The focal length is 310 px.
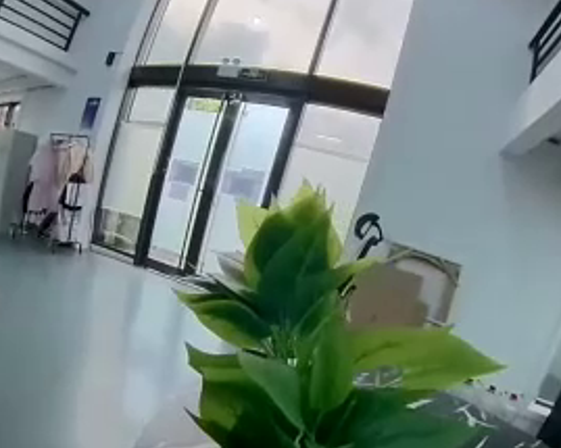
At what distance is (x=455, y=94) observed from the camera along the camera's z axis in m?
2.95

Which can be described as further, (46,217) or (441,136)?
(46,217)

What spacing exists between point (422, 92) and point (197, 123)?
2569 millimetres

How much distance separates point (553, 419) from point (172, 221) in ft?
15.81

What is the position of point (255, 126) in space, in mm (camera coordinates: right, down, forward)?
(-287, -1156, 3794)

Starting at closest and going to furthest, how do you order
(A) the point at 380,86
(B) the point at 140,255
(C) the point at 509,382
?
(C) the point at 509,382
(A) the point at 380,86
(B) the point at 140,255

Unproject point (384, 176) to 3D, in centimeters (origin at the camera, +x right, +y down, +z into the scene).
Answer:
(99.0, -48.4, 304.2)

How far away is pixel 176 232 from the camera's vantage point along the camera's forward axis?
3897 mm

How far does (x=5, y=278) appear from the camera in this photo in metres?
2.31

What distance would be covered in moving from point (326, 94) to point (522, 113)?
1.96 m

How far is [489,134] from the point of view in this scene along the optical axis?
282.6cm

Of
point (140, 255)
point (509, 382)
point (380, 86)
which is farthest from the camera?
point (140, 255)

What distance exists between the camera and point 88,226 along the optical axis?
405.0 centimetres

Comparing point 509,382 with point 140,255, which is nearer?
point 509,382

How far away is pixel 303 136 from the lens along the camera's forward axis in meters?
3.65

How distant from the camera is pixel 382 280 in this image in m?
2.78

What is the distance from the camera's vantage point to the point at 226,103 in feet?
12.80

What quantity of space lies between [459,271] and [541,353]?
121.0 cm

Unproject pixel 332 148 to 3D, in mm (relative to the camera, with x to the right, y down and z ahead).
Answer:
(563, -832, 3539)

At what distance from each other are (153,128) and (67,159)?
115.8 centimetres

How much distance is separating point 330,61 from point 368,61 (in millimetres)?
413

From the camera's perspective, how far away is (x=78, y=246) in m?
3.81
